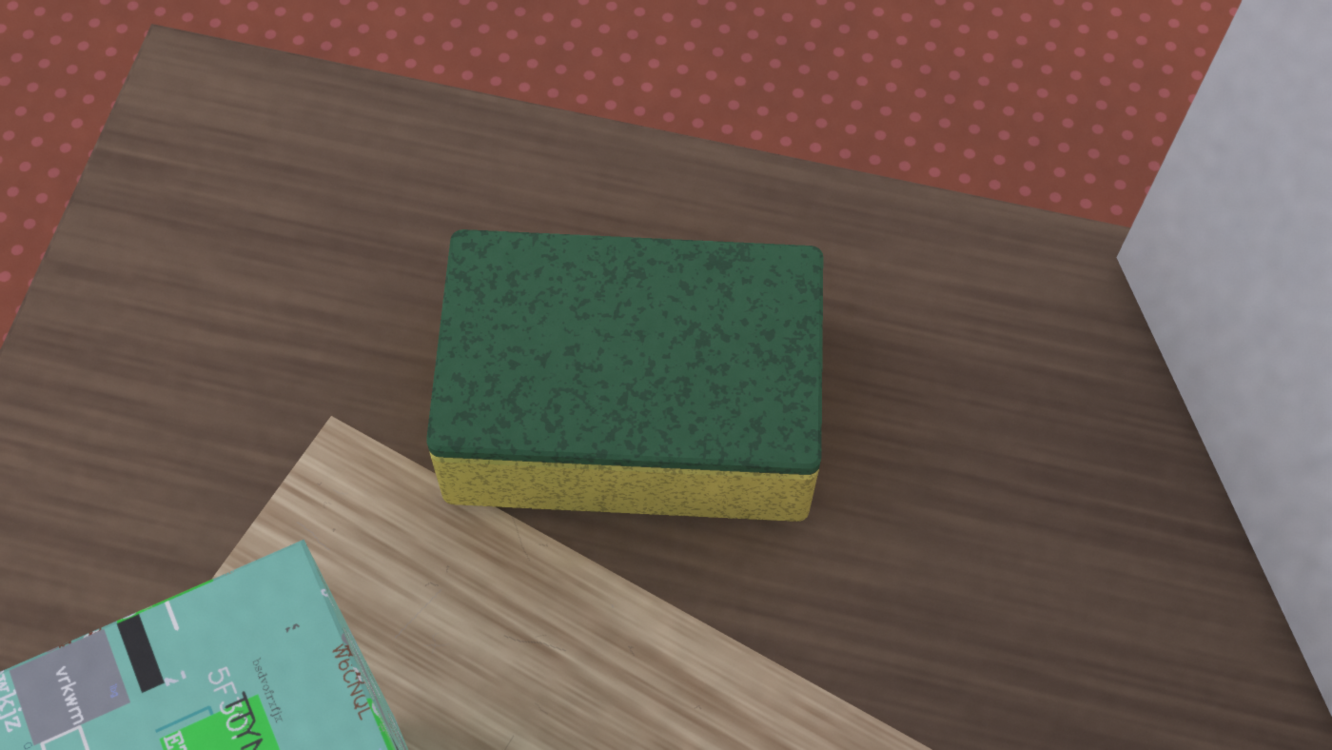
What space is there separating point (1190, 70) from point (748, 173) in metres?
1.277

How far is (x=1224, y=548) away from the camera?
0.462 meters

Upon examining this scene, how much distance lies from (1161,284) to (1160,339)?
0.71 inches

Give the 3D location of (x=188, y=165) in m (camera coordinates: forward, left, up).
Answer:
(0.512, 0.142, 0.063)

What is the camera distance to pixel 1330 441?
40.3 centimetres

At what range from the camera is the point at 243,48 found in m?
0.531

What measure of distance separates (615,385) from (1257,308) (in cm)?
16.0

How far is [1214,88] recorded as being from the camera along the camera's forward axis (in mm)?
415

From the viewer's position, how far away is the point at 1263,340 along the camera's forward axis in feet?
1.387

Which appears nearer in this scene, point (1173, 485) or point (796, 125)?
point (1173, 485)

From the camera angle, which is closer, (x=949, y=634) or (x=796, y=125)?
(x=949, y=634)

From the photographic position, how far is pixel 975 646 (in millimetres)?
449

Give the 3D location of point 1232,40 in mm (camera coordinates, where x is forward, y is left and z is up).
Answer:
(401, -132, 78)

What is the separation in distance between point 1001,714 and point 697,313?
129mm

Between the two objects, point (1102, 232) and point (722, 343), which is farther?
point (1102, 232)

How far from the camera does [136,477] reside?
46.8cm

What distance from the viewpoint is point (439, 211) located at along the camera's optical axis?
1.659 feet

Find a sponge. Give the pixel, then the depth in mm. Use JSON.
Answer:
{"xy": [629, 375], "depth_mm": 439}
